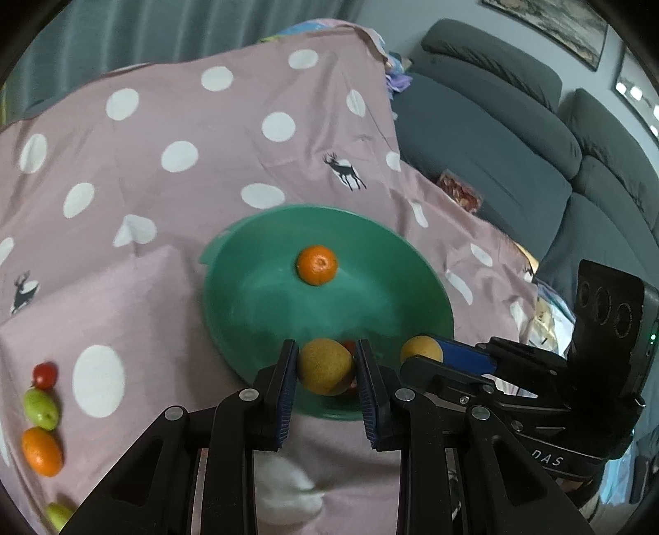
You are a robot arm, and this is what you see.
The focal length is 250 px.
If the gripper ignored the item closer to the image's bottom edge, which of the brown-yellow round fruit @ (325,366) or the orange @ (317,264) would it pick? The orange
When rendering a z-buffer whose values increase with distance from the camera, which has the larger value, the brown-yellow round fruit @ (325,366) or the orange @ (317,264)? The orange
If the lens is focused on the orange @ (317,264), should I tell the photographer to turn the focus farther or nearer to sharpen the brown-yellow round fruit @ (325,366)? Nearer
